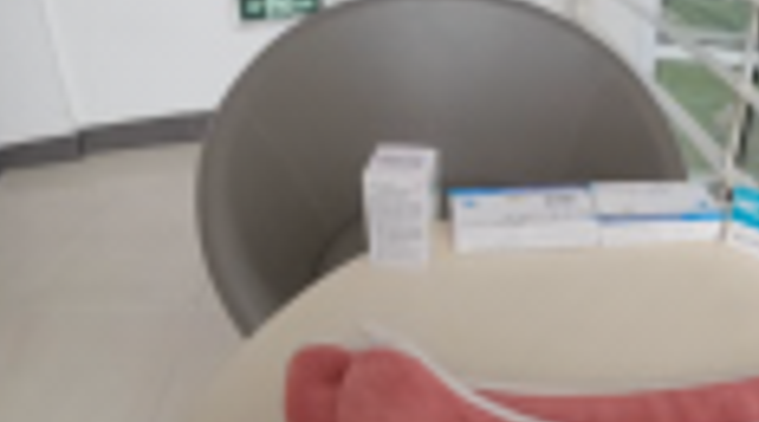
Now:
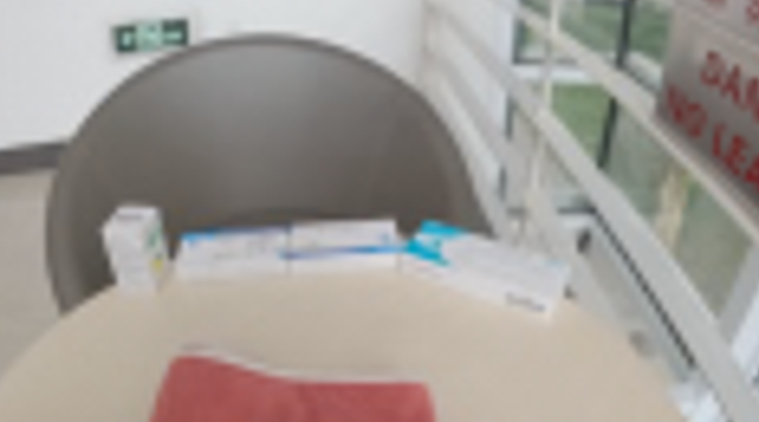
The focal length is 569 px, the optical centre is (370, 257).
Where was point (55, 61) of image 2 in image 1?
[174, 30]
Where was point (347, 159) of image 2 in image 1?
[543, 124]
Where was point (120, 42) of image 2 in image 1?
[245, 9]
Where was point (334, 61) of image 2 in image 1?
[526, 16]
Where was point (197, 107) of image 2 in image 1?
[375, 61]
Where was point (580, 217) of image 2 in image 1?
hidden
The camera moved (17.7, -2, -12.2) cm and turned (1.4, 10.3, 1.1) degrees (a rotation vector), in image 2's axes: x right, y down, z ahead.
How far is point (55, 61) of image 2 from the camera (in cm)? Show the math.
Match in image 1: (174, 30)
Lens distortion: too large to triangulate
Depth ≈ 209.9 cm
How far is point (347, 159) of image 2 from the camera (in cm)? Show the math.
Match in image 1: (543, 124)
Lens distortion: too large to triangulate
Depth ≈ 114.7 cm
